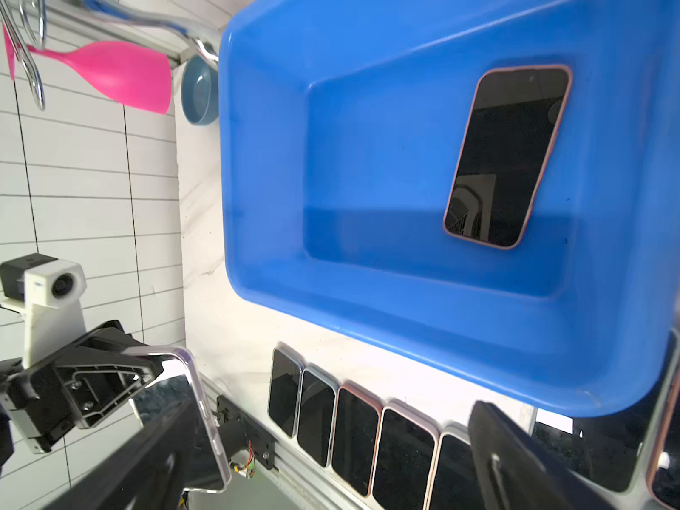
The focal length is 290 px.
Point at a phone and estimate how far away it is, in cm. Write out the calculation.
Position in the image: (407, 436)
Edge pixels: (377, 453), (433, 461)
Size in the image = √((433 − 377)² + (461 − 453)²) = 57 px
Physical size ≈ 7.8 cm
Depth = focal length × physical size ÷ size in the image = 290 × 7.8 ÷ 57 = 39.7 cm
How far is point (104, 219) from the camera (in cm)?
64.9
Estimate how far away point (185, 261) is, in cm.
73.7
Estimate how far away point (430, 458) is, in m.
0.35
